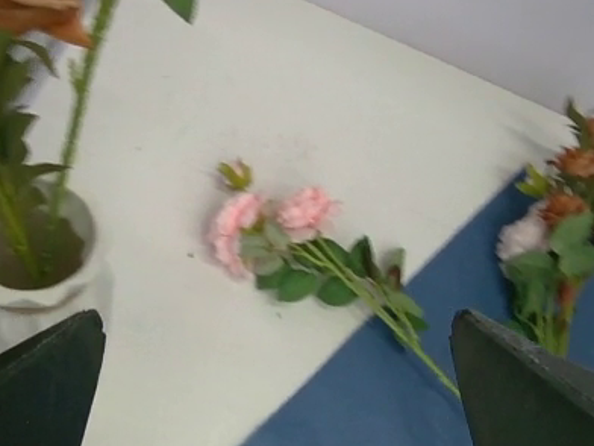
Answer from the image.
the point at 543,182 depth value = 27.2 inches.
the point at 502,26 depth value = 29.5 inches.
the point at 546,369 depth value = 4.0 inches.
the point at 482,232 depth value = 26.8 inches.
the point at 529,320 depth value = 24.6 inches.
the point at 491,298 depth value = 25.3 inches.
